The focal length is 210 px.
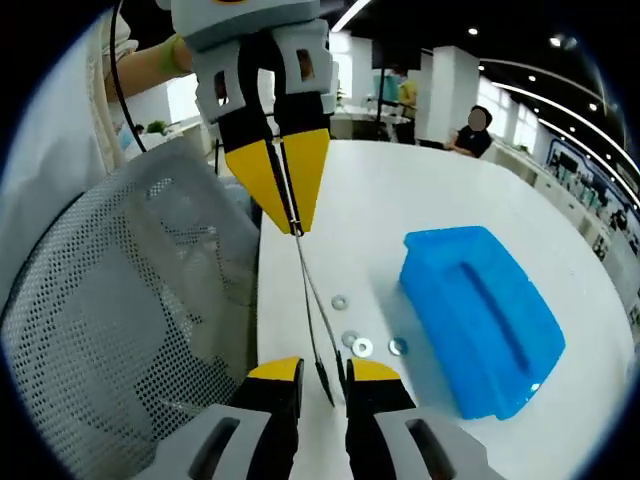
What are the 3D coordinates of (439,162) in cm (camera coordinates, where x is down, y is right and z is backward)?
(-29.2, 36.2, -53.7)

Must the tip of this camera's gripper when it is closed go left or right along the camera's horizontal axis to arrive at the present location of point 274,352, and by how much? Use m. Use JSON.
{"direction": "left", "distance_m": 0.042}

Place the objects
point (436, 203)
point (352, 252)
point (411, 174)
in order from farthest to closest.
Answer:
point (411, 174), point (436, 203), point (352, 252)

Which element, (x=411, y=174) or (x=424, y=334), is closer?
(x=424, y=334)

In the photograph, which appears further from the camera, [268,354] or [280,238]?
[280,238]

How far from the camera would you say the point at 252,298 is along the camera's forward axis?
0.21 metres

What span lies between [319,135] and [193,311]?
16.4cm

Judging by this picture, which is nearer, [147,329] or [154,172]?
[147,329]

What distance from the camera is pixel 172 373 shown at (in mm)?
114

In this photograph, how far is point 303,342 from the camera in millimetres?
158

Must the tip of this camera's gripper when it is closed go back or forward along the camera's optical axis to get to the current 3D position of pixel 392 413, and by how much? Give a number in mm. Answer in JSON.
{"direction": "back", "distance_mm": 74}

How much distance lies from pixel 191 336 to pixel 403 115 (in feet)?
8.11

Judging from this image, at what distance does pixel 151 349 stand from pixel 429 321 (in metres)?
0.22

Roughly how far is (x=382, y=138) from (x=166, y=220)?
2.44 metres

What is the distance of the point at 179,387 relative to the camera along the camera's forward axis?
113 millimetres

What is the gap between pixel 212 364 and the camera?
0.15 meters

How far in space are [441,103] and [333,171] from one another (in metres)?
3.91

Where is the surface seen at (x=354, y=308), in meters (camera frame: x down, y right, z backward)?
(0.046, 0.028, -0.182)

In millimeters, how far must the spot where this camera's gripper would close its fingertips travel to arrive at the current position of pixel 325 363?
27

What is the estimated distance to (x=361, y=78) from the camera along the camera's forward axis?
114.53 inches

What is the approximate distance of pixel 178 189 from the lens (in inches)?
6.33

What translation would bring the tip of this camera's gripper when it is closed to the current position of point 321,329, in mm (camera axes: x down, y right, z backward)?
(-2, -5, -41)

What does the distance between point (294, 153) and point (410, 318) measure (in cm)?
16.3

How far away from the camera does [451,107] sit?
2400mm

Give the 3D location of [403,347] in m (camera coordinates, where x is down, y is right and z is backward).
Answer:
(0.074, 0.066, -0.152)

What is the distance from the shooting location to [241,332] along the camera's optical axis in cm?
18.4

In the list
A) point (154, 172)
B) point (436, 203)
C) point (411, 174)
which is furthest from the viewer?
point (411, 174)
